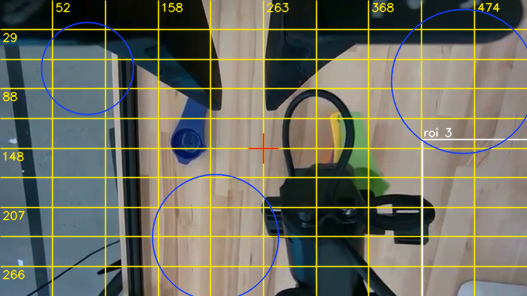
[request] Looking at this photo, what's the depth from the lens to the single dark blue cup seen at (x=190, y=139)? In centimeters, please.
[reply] 44.3 centimeters
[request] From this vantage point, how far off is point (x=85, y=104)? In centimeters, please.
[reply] 135.4 centimeters
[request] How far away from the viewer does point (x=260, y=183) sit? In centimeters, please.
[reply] 46.1 centimeters
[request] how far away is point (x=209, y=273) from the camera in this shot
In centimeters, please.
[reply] 50.3 centimeters
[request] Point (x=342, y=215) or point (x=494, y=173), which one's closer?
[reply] point (x=342, y=215)
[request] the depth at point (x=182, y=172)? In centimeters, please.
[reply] 46.5 centimeters
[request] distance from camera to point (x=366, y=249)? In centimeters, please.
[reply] 47.5 centimeters
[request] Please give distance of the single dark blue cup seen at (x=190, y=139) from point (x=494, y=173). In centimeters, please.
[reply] 49.6 centimeters
